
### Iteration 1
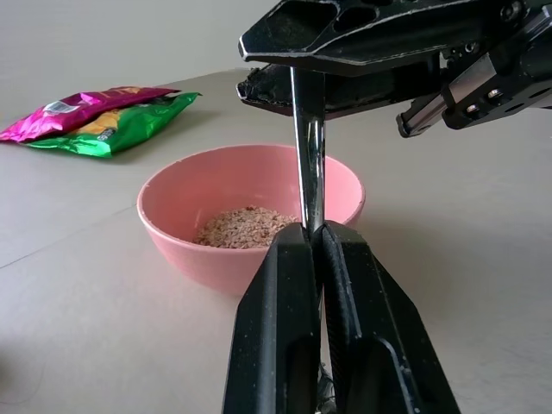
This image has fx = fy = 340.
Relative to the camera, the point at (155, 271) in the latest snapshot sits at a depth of 22.7 centimetres.

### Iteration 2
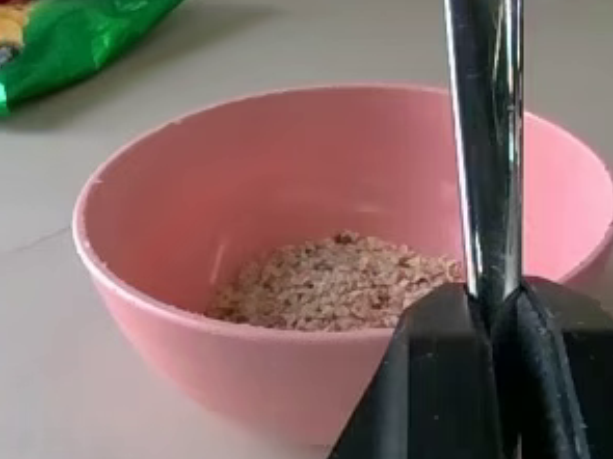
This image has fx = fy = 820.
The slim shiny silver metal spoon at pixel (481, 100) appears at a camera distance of 10.0 centimetres.

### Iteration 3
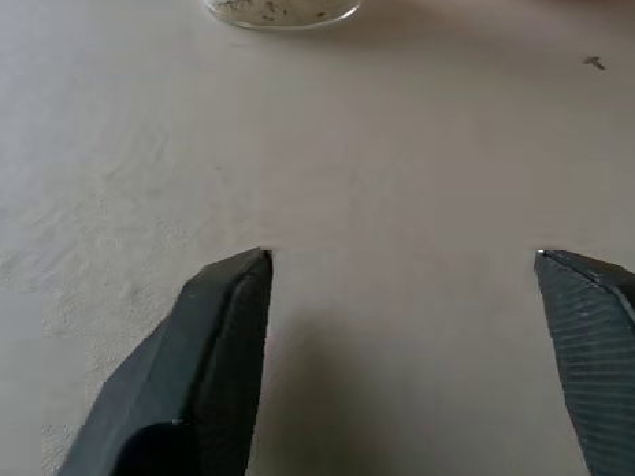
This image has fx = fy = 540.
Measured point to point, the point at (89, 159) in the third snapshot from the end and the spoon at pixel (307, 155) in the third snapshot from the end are 37.1 centimetres apart.
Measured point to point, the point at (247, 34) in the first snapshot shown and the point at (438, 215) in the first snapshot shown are 24.4 centimetres apart.
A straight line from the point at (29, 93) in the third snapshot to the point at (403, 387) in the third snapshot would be 13.9 centimetres long.
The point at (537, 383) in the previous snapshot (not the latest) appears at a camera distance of 7.3 centimetres.
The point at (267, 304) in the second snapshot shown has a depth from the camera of 24.5 centimetres.
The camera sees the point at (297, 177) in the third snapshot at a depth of 14.2 centimetres.
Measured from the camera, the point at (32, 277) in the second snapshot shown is 28.4 centimetres away.
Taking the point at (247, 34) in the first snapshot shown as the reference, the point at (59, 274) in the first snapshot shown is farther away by 13.9 centimetres.
